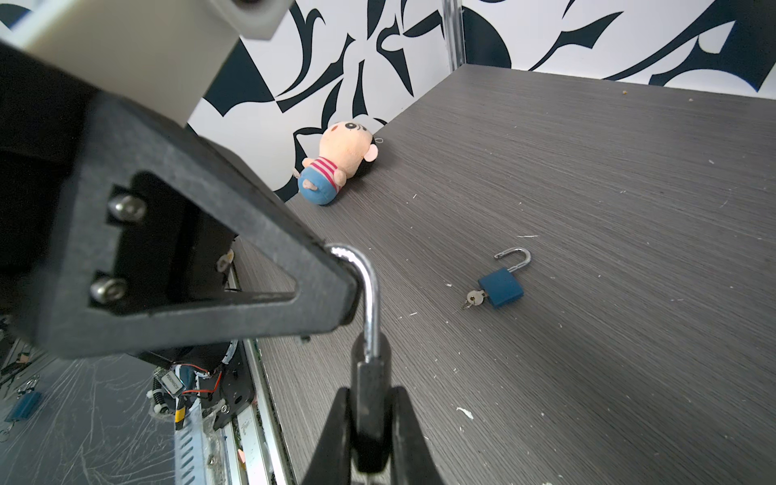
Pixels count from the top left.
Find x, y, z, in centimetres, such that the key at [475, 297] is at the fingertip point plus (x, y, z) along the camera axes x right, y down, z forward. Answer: (12.6, 0.8, 22.8)
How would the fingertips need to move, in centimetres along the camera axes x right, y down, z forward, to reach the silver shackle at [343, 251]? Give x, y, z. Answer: (-0.7, -4.9, -1.4)
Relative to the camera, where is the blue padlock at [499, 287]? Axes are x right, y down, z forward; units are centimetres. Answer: (14.8, 4.5, 31.1)
